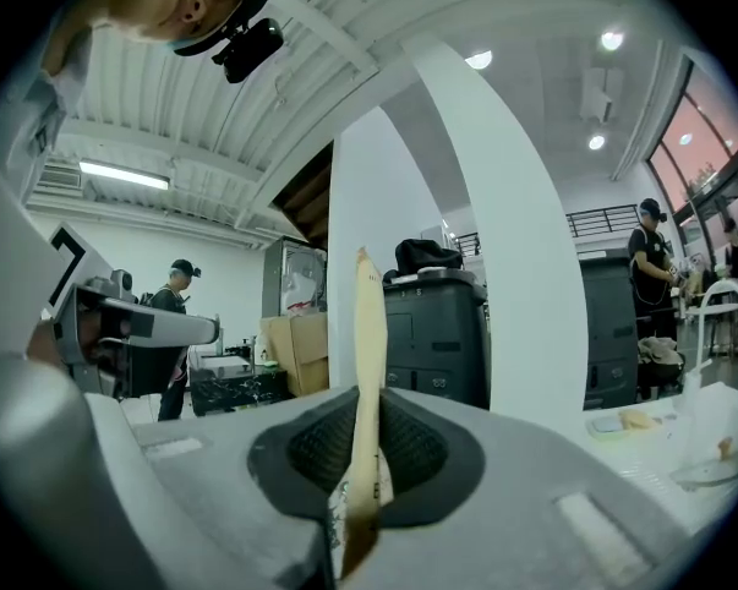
Between the point at (498, 175) and the point at (345, 353), which is further from where the shot was taken? Reply in plain English. Answer: Measured from the camera, the farther of the point at (345, 353) and the point at (498, 175) is the point at (345, 353).
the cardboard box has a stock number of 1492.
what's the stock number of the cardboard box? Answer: it's 1492
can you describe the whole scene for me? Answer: a gripper is holding a thin, pale yellow item upright between its dark textured fingers in a bright room with white walls and a ribbed ceiling. two people in dark clothes and caps with gear on their heads stand in the background, one on each side, and part of another person shows at the top left. there are also big dark bins, a cardboard box and a white faucet around the room.
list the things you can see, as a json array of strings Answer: ["gripper with dark textured fingers", "thin pale yellow object", "people in caps", "large dark bins", "black bag-like item", "cardboard box", "white pillar", "ceiling lights", "white faucet", "windows"]
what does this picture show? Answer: a fisheye view of a gripper pinching a thin pale yellow object in a white-walled workspace with people working in the background.
Need depth of the point located at (366, 344) from the camera. A rough figure will do. Reply in plain English. Answer: From the viewpoint of this photo, the point located at (366, 344) is 108 mm away.
